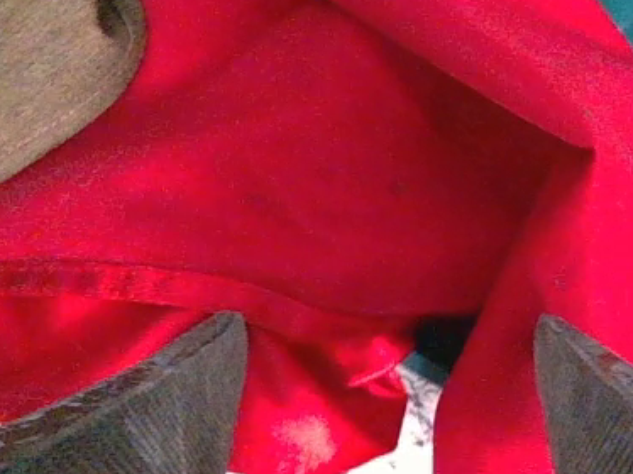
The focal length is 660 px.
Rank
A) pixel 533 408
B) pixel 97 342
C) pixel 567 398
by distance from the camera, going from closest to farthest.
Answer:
1. pixel 567 398
2. pixel 533 408
3. pixel 97 342

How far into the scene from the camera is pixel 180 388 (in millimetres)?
106

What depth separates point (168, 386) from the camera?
4.01 inches

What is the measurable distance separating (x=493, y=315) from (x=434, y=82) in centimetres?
6.9

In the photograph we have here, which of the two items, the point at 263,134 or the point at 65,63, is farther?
the point at 65,63

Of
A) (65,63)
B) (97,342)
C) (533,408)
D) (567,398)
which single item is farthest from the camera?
(65,63)

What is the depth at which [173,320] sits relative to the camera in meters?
0.156

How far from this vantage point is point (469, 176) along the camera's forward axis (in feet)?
0.584

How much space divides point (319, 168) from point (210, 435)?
0.245ft

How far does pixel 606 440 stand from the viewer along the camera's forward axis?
0.313 feet

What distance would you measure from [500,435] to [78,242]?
111 millimetres

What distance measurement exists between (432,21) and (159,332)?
99mm

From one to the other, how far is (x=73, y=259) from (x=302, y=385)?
0.208ft

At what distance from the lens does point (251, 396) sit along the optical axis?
153mm

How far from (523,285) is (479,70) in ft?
0.169

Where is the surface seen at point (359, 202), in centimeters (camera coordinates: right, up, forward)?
(1.1, 0.9, 17.1)

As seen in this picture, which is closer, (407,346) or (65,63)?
(407,346)

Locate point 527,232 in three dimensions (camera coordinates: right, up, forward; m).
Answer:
(0.046, 0.001, 0.140)

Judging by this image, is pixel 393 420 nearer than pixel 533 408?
No

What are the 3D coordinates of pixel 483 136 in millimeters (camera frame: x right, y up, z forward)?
(45, 27, 175)

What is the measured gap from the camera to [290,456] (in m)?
0.160

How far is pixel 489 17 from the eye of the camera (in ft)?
0.534

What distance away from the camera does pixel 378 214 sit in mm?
171
